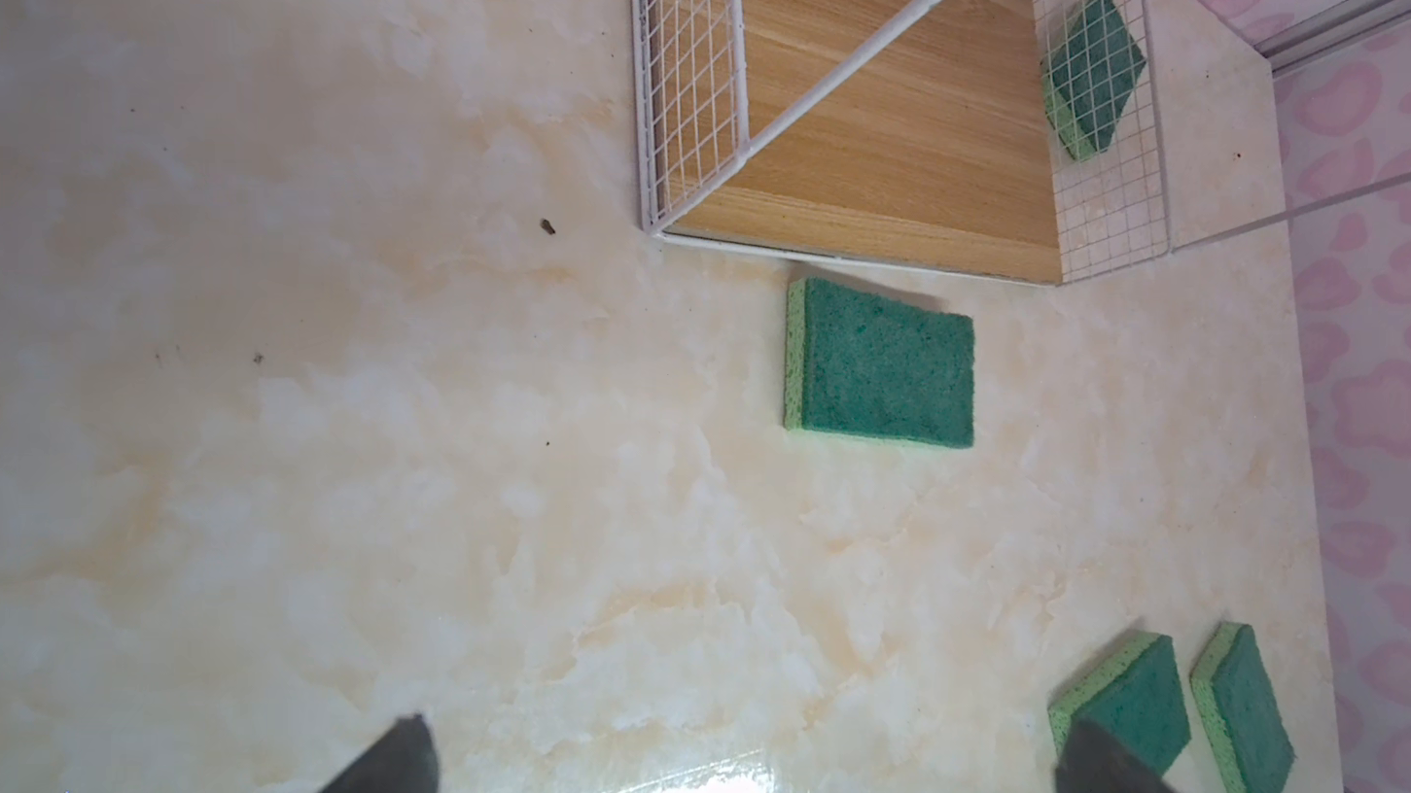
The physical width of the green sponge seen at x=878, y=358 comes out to 68 millimetres.
